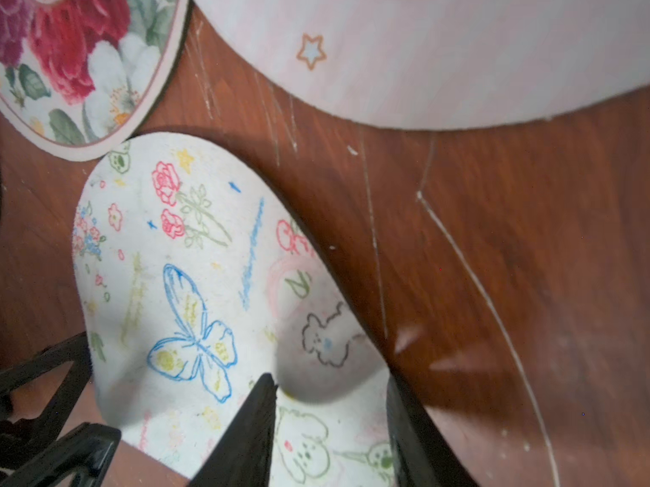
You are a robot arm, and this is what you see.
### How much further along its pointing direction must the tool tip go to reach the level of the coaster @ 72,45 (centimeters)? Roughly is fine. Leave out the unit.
7

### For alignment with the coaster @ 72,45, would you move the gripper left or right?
left

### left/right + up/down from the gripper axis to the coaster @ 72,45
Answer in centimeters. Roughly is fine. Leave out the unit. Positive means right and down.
[-10, -10]

